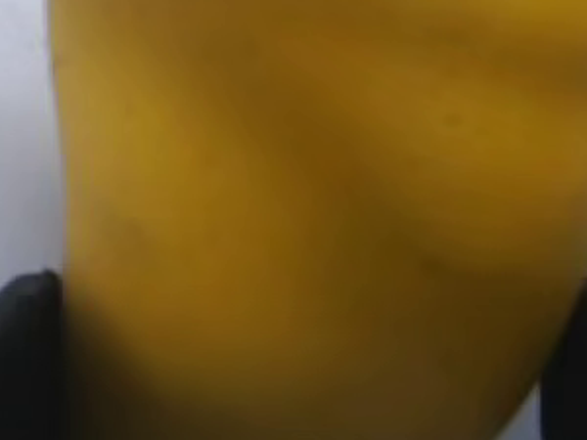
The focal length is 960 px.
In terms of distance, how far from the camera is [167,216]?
0.09 metres

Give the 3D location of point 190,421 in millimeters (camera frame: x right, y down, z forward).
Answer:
(-10, 20, 100)

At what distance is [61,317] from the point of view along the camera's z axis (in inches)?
4.51

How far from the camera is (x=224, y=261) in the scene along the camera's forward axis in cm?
9.0

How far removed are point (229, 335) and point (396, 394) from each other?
0.02 meters

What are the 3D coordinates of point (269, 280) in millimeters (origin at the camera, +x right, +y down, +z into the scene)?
(-2, 5, 90)

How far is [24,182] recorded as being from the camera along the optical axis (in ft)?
0.43

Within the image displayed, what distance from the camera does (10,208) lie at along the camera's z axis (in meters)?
0.13

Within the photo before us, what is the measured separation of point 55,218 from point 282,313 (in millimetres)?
54

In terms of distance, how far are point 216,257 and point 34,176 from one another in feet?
0.17

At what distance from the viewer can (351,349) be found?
93mm

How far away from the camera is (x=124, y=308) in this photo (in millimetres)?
98

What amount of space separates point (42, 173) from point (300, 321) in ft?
0.18

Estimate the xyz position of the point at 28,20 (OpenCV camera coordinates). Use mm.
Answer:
(-35, -26, 125)

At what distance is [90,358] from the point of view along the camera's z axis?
0.11 metres

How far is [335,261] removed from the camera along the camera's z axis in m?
0.09
